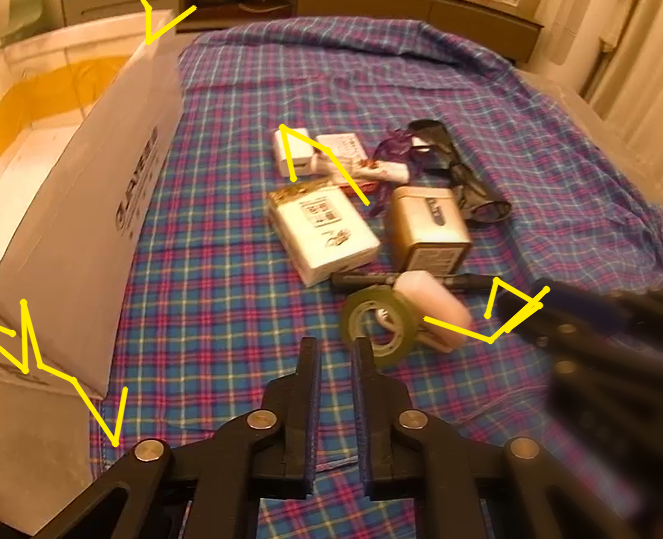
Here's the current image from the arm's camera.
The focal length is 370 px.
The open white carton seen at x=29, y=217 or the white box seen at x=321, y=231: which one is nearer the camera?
The open white carton.
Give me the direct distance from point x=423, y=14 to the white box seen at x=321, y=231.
150.5 cm.
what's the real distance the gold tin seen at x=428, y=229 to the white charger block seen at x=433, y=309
5.5 cm.
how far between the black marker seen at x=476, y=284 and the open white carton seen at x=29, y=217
26.9 cm.
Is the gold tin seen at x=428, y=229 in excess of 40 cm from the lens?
No.
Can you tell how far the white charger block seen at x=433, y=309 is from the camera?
20.4 cm.
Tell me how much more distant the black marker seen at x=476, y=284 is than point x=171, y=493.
18.6 cm.
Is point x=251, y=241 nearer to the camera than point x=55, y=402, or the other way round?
Point x=55, y=402.
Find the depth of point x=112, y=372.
19.7 cm.
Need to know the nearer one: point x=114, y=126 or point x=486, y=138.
Point x=114, y=126.
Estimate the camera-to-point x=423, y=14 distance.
124.3 cm.
